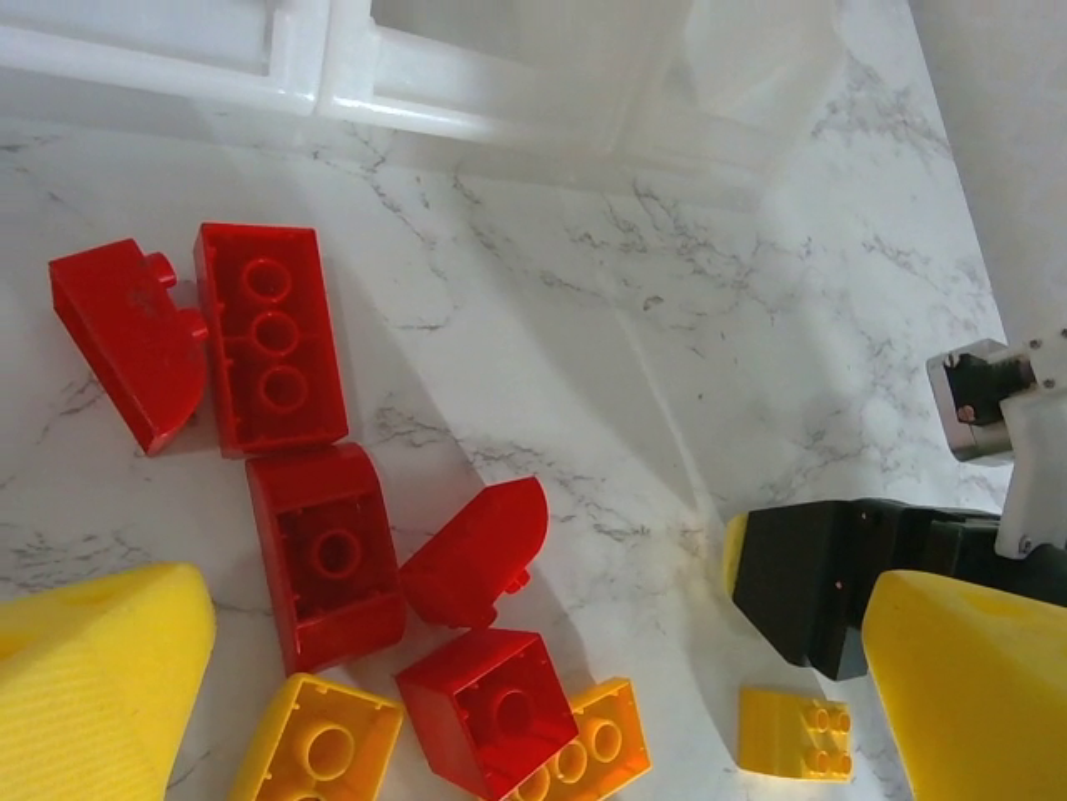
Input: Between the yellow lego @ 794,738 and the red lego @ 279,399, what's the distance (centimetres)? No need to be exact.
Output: Best guess: 24 cm.
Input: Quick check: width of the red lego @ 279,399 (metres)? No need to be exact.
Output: Around 0.03 m, I'd say.
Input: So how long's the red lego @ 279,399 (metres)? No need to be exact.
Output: 0.06 m, roughly.
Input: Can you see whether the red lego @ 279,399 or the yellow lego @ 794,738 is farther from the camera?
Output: The yellow lego, by depth.
